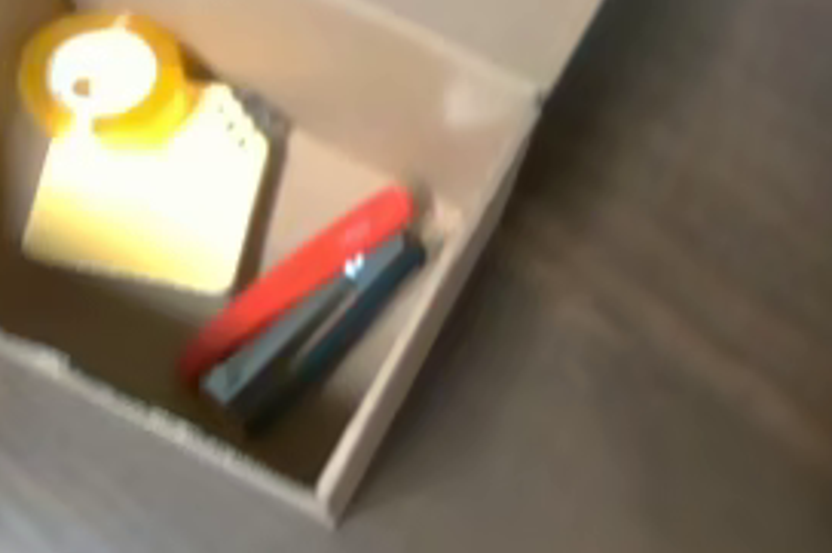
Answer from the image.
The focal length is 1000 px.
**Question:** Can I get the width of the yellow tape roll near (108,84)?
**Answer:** Maybe 5.8cm.

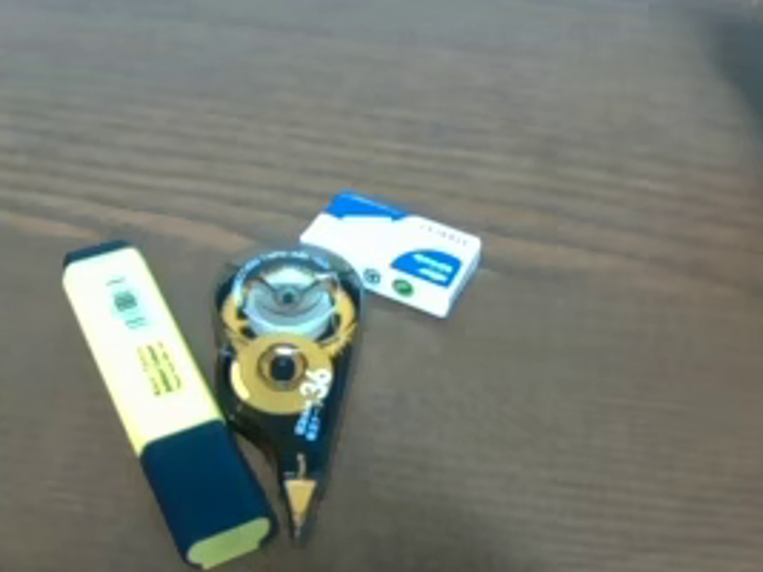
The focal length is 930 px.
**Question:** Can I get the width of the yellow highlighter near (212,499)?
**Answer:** Maybe 2.4cm.

